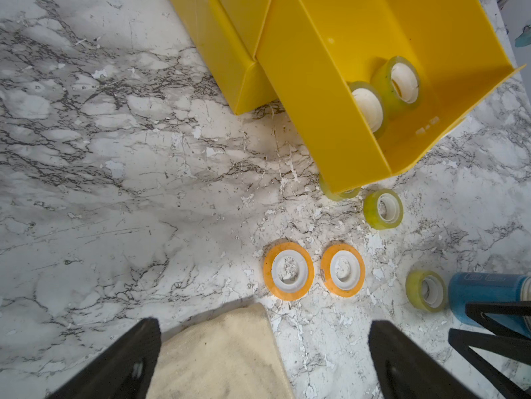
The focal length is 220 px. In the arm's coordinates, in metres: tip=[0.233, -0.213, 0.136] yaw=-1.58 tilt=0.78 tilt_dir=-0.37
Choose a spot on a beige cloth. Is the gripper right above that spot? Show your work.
Beige cloth: pixel (219, 359)
Where the gripper would land: (219, 294)
Offset right in the picture ≈ 0.001 m
Offset up in the picture ≈ -0.049 m
Picture right, in the arm's axes = (cos(yaw), sin(yaw)) = (cos(-1.58), sin(-1.58)) = (-0.009, -1.000)
Picture up, in the arm's axes = (-sin(yaw), cos(yaw)) = (1.000, -0.009)
Move = offset right × picture right + offset up × picture up = 0.001 × (-0.009, -1.000) + (-0.049) × (1.000, -0.009) = (-0.049, -0.001) m
Goal = tip + move = (0.233, -0.213) + (-0.049, -0.001) = (0.184, -0.214) m
Distance to move = √((-0.049)² + (-0.001)²) = 0.049 m
Lined up (within 0.02 m)? 0.049 ≥ 0.02, so no
